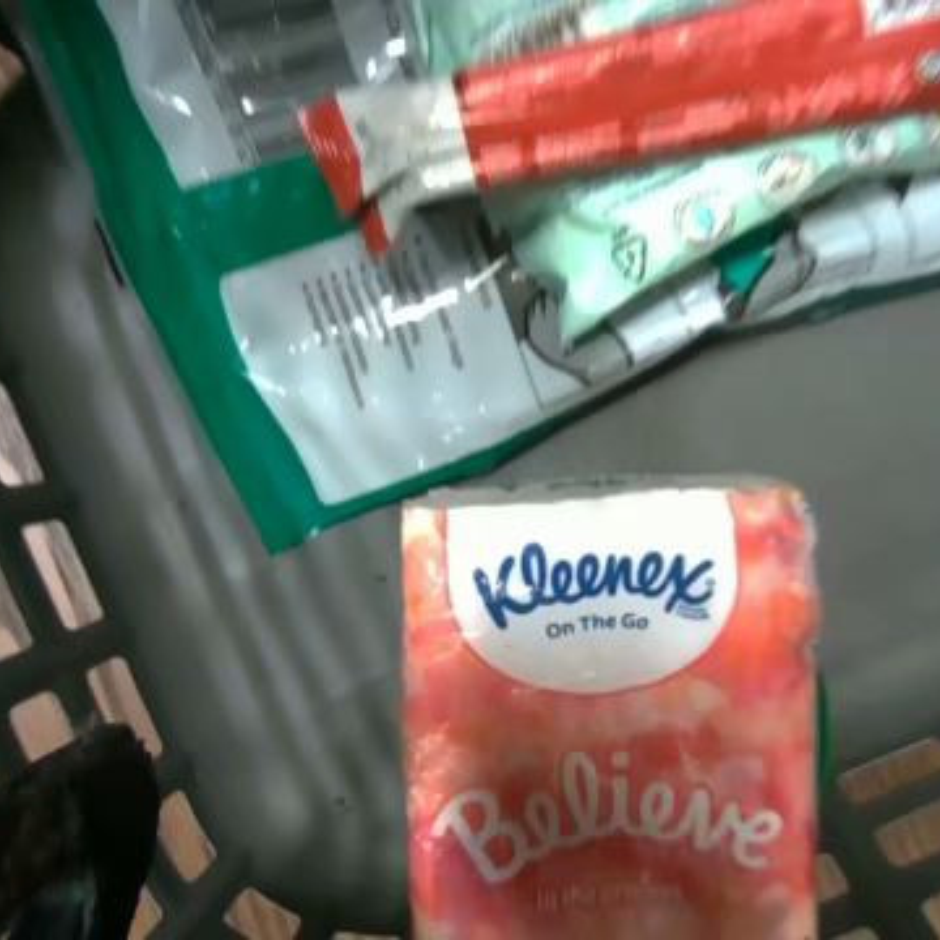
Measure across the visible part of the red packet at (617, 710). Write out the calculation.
Real size ≈ 5.1 cm
Opposite edges: (406, 710), (813, 710)
Size in the image = 813 - 406 = 407 px
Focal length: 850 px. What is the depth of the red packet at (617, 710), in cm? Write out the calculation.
Distance = focal length * real size / size in the image = 850 * 5.1 / 407 = 10.7 cm
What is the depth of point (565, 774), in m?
0.105
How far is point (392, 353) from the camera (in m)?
0.198
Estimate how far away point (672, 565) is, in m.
0.104
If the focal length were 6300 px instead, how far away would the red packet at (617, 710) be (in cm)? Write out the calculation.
Distance = focal length * real size / size in the image = 6300 * 5.1 / 407 = 78.9 cm
